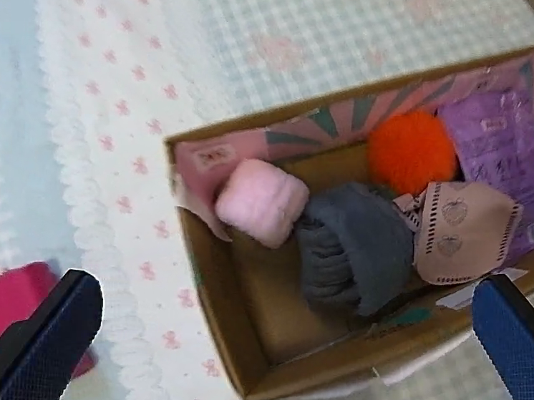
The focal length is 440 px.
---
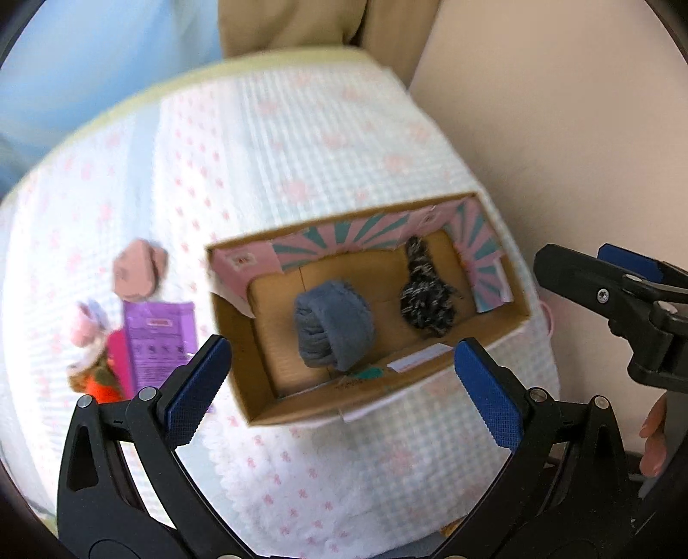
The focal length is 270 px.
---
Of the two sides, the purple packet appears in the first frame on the right.
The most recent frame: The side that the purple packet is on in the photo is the left.
